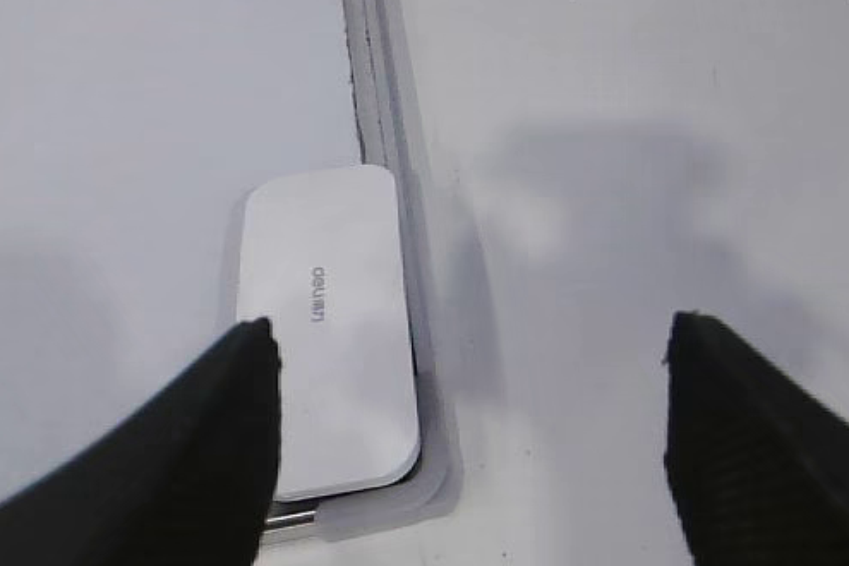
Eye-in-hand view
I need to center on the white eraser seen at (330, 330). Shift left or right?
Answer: left
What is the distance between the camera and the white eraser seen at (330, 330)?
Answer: 0.298 m
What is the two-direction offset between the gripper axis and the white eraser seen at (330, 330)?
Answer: left: 0.047 m / down: 0.094 m
